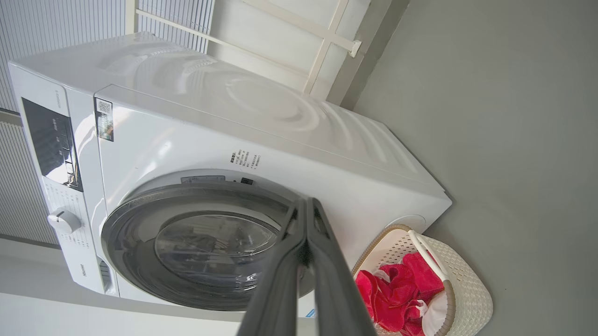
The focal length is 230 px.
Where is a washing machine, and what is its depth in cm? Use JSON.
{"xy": [181, 147], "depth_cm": 38.0}
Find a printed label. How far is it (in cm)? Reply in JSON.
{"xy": [245, 159], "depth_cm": 40.0}
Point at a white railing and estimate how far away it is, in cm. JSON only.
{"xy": [327, 33], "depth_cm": 108.4}
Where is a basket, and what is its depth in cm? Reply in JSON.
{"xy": [399, 241], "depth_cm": 51.3}
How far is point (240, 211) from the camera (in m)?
0.418
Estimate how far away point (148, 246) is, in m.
0.495
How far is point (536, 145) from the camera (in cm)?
38.4
